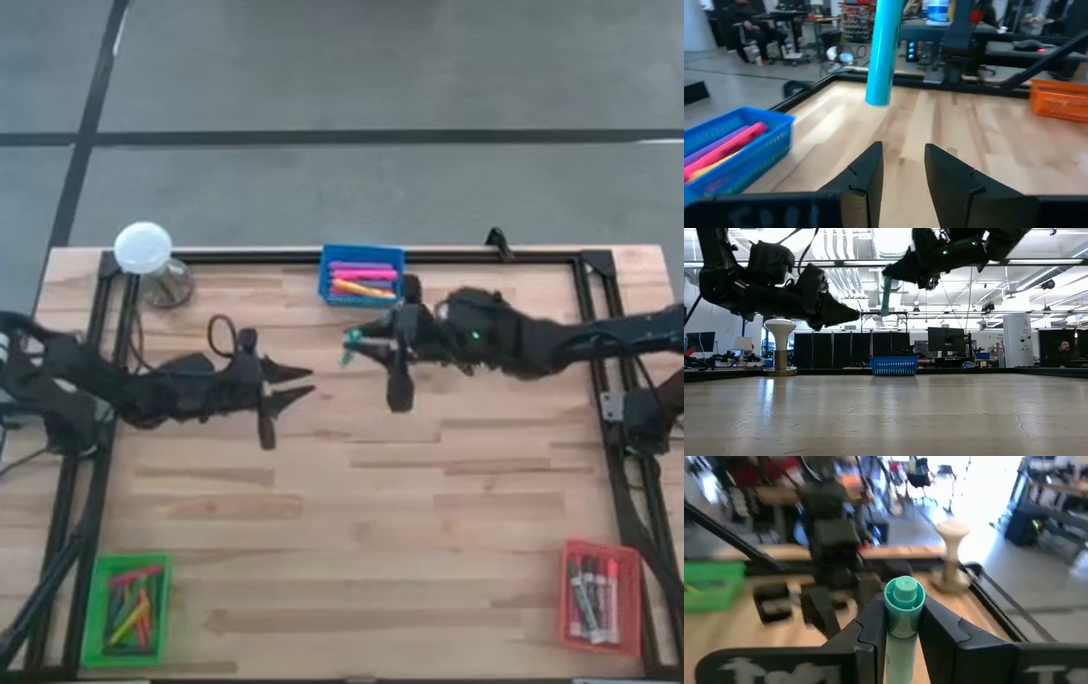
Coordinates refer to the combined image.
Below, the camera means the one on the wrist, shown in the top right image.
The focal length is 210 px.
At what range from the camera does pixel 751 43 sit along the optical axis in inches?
152.56

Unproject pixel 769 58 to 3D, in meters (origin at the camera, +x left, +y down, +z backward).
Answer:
(2.272, -1.087, -3.894)

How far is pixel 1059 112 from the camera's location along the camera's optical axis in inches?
17.09

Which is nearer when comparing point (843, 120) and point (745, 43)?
point (843, 120)

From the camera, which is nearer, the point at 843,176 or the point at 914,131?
the point at 843,176

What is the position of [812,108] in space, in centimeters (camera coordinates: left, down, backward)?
(17.5, -1.7, -46.9)

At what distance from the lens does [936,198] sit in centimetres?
8.7

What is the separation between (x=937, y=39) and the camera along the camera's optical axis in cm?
82.6

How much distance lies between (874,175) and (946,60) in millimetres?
539

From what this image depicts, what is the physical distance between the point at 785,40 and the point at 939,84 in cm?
413.7

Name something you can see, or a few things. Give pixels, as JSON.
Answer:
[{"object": "marker", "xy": [883, 51]}]

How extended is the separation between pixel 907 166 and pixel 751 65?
4.433 m

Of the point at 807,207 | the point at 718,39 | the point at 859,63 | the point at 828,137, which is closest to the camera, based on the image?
the point at 807,207

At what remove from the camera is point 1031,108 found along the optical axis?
484 millimetres

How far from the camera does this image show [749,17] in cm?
363.6

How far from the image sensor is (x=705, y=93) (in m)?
2.448

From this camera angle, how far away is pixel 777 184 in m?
0.265

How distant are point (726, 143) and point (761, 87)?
296.6 centimetres
